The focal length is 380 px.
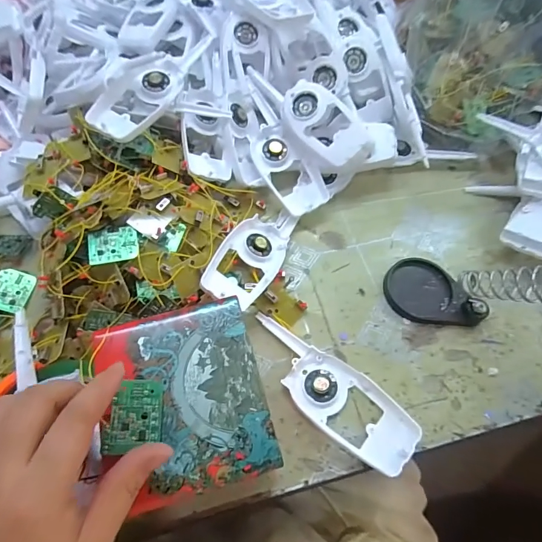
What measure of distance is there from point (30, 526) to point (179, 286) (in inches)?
7.87

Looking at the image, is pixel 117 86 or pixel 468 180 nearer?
pixel 117 86

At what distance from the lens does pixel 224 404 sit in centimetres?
24.6

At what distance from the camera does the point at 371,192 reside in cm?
45.2

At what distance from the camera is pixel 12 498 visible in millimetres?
159

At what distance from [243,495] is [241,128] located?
358 mm

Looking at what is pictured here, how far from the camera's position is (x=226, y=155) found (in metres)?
0.413

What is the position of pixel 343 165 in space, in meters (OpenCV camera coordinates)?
(0.075, -0.111, 0.393)

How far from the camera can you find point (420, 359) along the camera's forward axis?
36.0 centimetres

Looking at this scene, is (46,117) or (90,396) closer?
(90,396)

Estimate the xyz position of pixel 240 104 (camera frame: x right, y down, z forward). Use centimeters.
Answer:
(-3.6, -19.3, 42.5)

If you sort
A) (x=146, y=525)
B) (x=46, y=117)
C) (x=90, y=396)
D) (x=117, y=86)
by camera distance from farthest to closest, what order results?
(x=46, y=117) → (x=117, y=86) → (x=146, y=525) → (x=90, y=396)

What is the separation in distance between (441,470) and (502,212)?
0.865 metres

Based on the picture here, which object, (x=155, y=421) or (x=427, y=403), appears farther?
(x=427, y=403)

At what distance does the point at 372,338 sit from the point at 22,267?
363mm

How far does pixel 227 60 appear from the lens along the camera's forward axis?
1.401 ft

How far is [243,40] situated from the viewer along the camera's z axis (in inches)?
16.93

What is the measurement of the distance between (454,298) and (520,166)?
0.166m

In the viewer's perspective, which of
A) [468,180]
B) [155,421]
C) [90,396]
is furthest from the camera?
[468,180]

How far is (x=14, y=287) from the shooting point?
361 mm

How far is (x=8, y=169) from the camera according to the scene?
0.369 meters

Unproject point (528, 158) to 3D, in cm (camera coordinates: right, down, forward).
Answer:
(27.0, -11.9, 40.4)

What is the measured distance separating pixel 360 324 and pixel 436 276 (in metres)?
0.097
